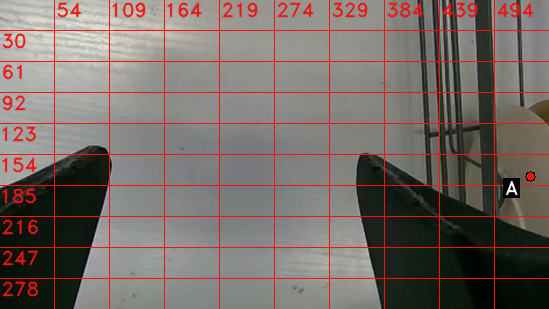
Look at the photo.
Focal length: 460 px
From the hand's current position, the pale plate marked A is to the right.
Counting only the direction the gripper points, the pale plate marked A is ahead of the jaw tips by 0.04 m.
